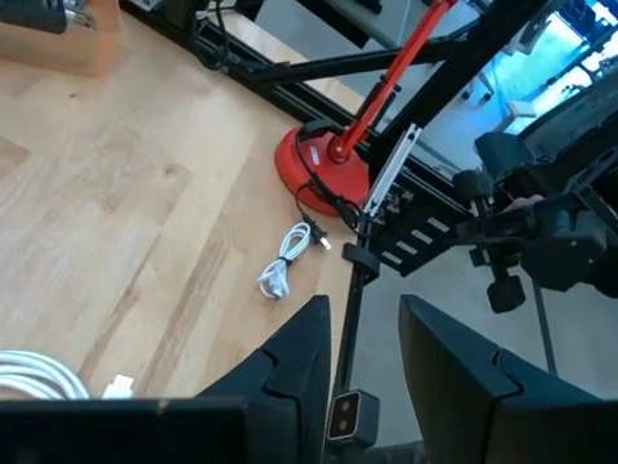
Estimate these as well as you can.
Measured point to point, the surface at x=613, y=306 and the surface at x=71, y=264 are 3.6 m apart.
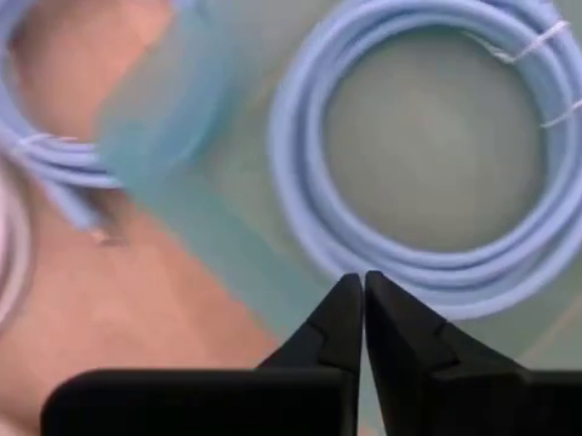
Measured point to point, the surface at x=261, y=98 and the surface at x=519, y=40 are 0.1 m apart.
